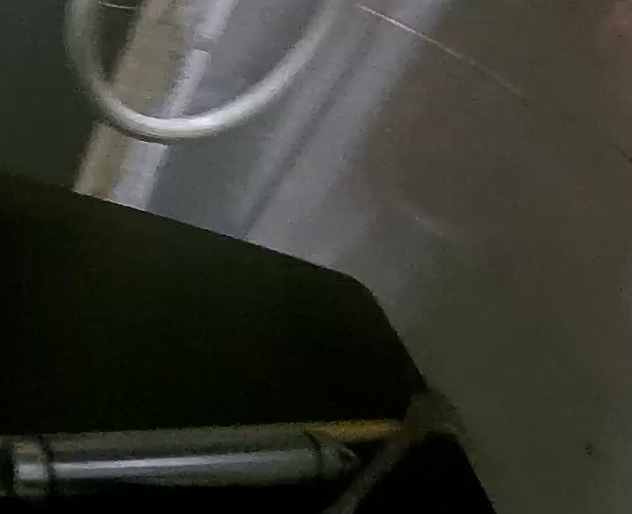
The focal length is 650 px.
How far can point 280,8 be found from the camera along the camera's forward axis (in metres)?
0.524

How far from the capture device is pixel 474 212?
0.314 metres

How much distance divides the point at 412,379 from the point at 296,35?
0.346m

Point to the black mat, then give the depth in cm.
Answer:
(124, 304), 24.3 cm

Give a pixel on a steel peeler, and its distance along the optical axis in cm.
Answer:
(71, 472), 14.5 cm

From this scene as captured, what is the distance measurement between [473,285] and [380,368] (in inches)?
2.30

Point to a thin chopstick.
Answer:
(360,431)

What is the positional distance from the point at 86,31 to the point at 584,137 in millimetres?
296

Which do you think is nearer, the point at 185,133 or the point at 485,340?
the point at 485,340

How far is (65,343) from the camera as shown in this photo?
20.7 centimetres

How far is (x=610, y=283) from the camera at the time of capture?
23.0cm

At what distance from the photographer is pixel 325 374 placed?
0.268 metres

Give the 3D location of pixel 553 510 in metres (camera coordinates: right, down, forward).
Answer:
(0.089, 0.090, 0.218)

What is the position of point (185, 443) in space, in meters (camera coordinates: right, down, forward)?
(-0.036, 0.051, 0.173)

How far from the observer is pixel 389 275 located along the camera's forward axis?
363 millimetres

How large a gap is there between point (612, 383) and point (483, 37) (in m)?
0.214

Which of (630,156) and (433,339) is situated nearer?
(630,156)

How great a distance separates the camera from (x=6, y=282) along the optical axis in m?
0.219

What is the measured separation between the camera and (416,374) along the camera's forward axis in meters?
0.306

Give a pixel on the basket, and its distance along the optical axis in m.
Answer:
(165,327), 0.242 m

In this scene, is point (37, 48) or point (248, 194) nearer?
point (248, 194)
